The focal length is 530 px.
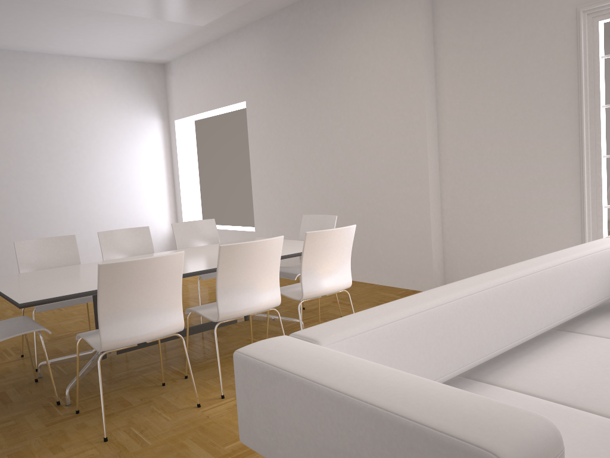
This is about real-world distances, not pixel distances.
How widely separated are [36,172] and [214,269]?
6087mm

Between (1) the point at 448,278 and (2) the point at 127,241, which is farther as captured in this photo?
(1) the point at 448,278

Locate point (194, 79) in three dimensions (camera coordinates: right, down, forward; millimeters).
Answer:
(-1855, -2329, 8865)

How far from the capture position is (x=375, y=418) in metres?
1.01

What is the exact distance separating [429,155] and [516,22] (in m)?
1.43

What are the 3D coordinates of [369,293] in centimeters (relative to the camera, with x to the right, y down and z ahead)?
(69, 81, 567)

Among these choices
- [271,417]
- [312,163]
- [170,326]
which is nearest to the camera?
[271,417]

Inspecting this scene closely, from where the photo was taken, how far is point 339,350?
57.0 inches

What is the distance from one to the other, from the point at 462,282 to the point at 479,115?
3512 millimetres

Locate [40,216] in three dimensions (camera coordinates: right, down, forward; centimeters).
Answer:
(-419, -3, 837)

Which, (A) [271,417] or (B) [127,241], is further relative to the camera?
(B) [127,241]

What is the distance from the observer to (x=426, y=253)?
18.1ft

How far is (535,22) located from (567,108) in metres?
0.81

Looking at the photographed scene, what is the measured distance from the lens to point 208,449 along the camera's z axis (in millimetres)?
2576

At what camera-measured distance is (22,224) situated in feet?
26.9

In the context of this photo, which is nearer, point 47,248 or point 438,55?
point 47,248

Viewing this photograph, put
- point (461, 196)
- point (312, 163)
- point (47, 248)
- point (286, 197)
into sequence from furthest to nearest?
1. point (286, 197)
2. point (312, 163)
3. point (461, 196)
4. point (47, 248)

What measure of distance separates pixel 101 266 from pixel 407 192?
3688mm

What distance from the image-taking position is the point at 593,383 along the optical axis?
180 cm

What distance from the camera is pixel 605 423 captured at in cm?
154

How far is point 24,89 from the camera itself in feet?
26.9

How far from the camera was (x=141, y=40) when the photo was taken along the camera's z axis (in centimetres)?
802

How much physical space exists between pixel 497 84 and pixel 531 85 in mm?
333
